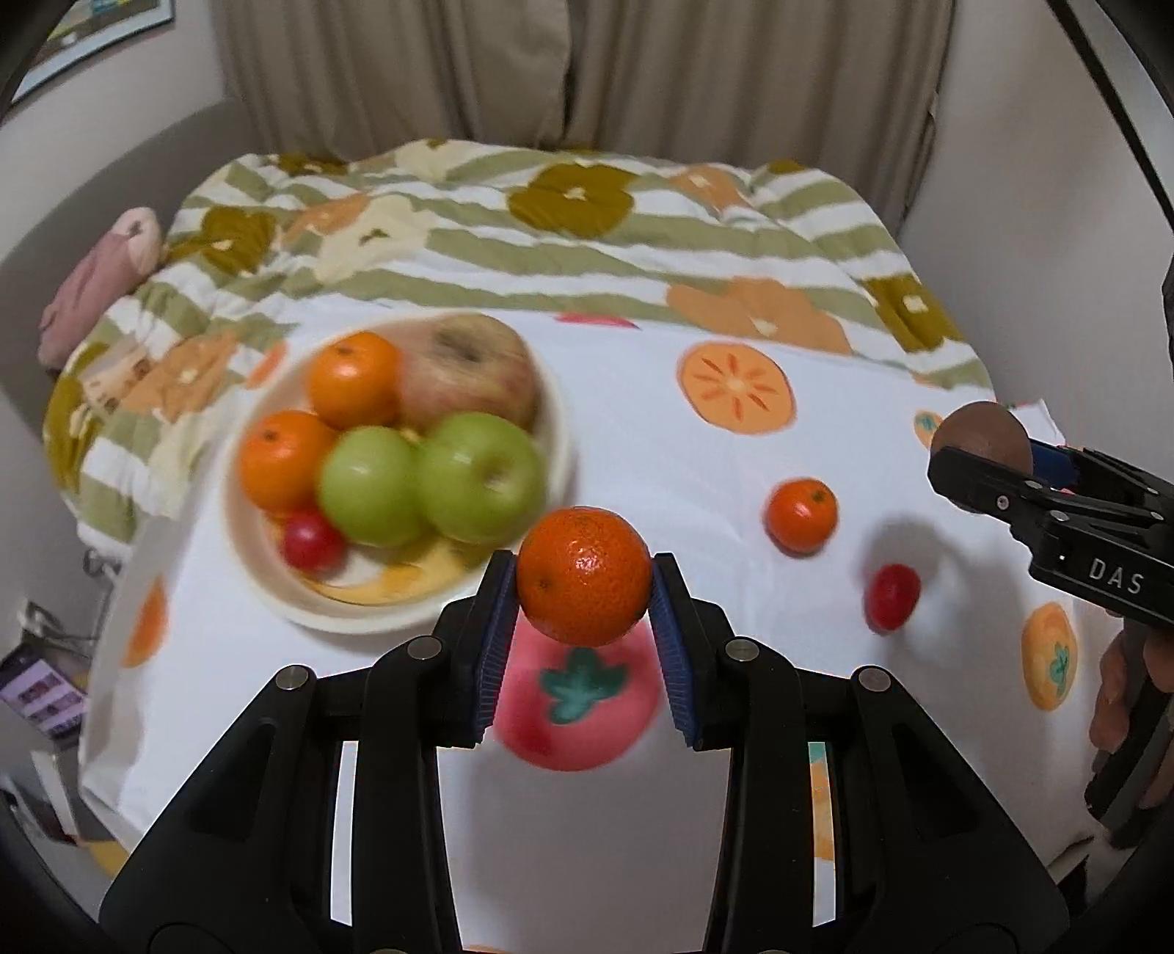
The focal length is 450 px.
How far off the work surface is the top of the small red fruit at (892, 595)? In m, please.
0.024m
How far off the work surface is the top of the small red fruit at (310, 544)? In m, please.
0.033m
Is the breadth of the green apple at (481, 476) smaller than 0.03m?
no
